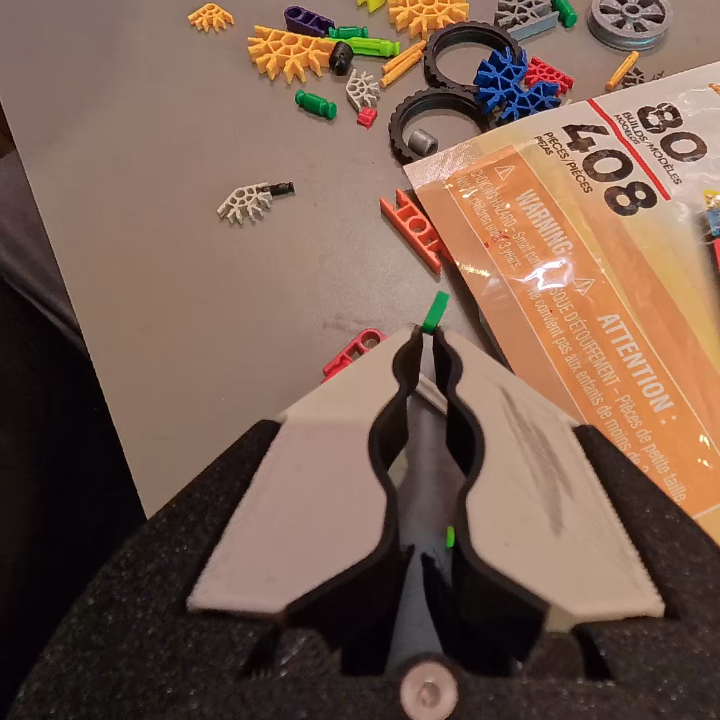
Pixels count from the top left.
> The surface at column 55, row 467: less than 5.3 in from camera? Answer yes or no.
no
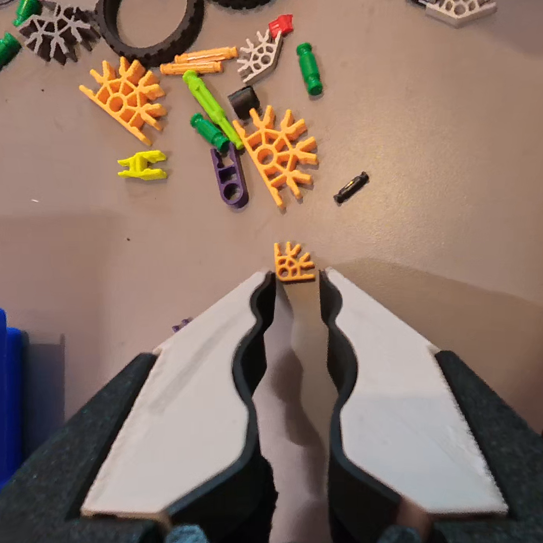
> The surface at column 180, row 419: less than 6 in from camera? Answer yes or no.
yes
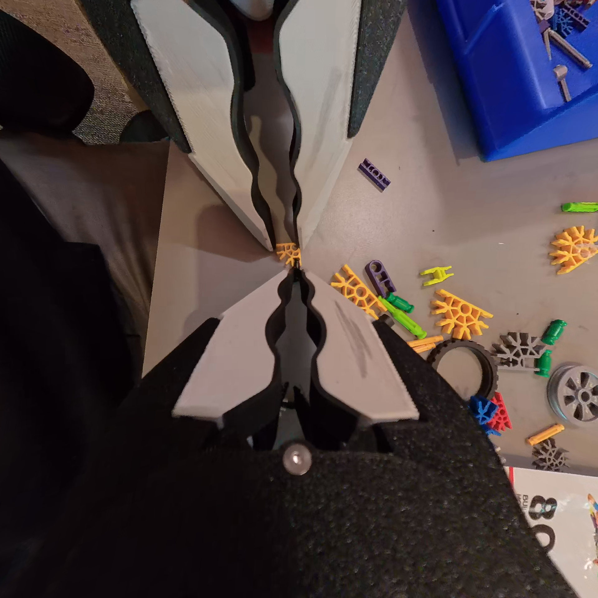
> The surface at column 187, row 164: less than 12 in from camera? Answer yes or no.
yes
